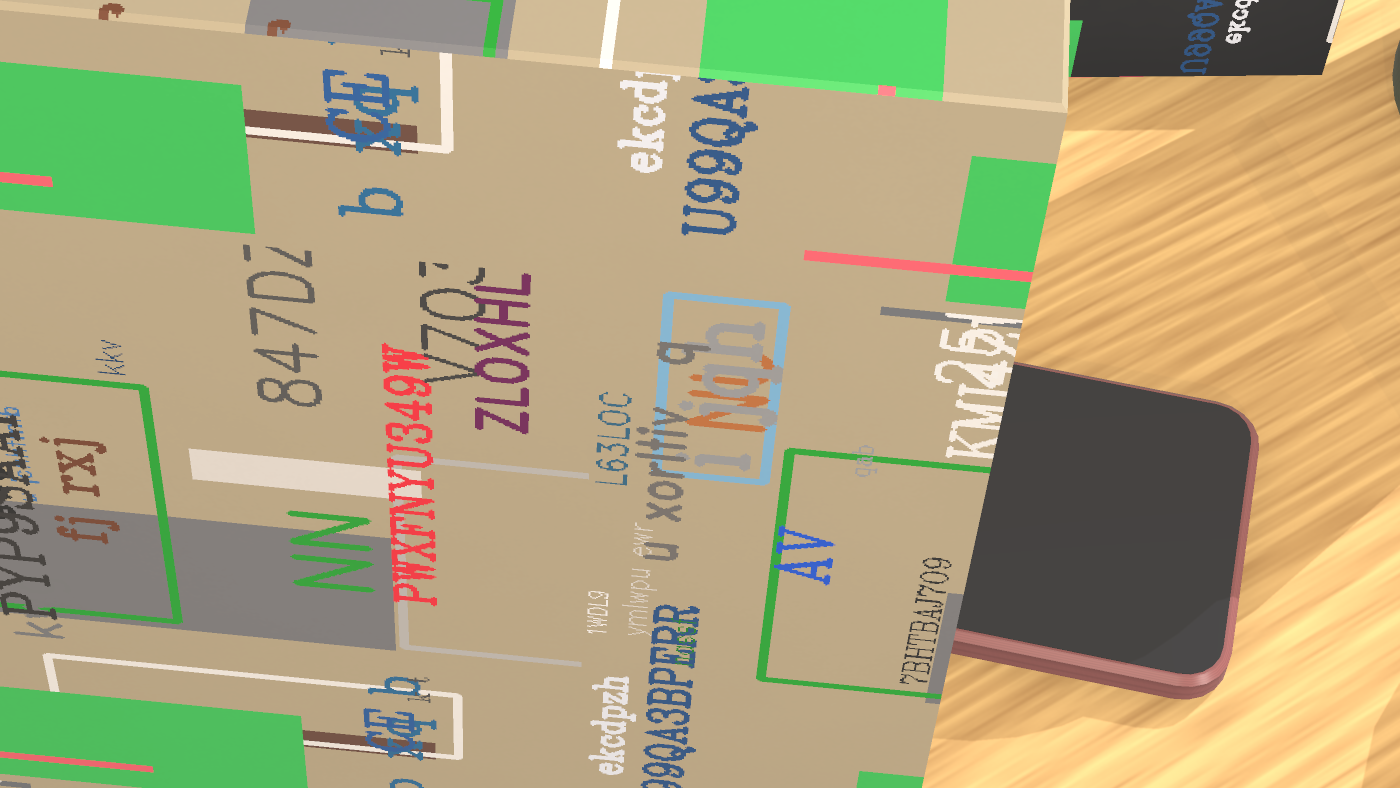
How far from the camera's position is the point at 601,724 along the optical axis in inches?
20.83

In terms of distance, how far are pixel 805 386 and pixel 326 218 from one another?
7.0 cm

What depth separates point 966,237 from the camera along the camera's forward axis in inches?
16.58

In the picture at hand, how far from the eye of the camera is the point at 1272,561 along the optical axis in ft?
2.23

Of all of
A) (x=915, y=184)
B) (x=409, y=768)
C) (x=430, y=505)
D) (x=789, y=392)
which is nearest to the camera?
(x=915, y=184)

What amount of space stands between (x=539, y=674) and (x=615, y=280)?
0.10 meters

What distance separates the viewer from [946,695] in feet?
2.16

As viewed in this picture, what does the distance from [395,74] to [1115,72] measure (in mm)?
376

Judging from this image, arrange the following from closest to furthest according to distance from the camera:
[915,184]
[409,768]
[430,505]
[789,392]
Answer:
[915,184] < [789,392] < [430,505] < [409,768]

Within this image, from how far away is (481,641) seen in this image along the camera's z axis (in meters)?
0.51

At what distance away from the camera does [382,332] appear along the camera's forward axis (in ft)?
1.47

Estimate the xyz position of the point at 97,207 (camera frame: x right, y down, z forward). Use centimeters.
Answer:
(-7.9, -2.4, 43.1)

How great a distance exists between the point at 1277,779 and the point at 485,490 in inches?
9.25

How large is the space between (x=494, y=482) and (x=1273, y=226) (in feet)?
1.01

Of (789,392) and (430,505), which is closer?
(789,392)

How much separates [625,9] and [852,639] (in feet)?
0.43

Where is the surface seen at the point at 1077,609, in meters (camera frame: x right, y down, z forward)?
(0.076, 0.043, 0.662)

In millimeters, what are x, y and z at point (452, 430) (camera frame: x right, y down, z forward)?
(-35, 5, 466)

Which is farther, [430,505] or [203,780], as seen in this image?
[203,780]

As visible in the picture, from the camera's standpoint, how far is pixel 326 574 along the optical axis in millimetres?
499

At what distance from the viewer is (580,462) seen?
0.47m

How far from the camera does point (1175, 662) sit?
0.66 m
